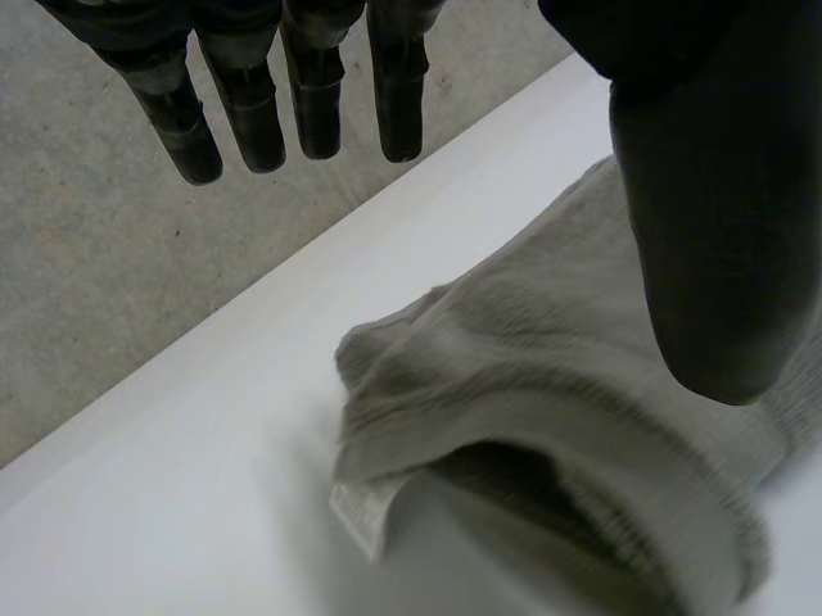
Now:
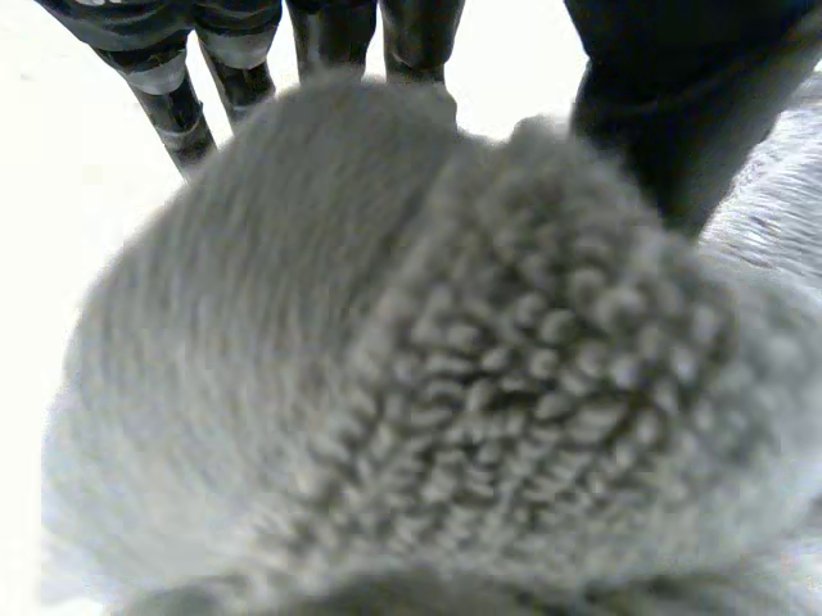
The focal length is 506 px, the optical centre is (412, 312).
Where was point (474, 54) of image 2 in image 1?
out of view
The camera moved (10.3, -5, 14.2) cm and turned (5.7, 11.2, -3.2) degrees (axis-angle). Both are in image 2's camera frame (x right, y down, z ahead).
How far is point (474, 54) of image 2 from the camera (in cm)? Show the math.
Match in image 1: out of view, so can't triangulate
Depth by eye ~ 81.7 cm
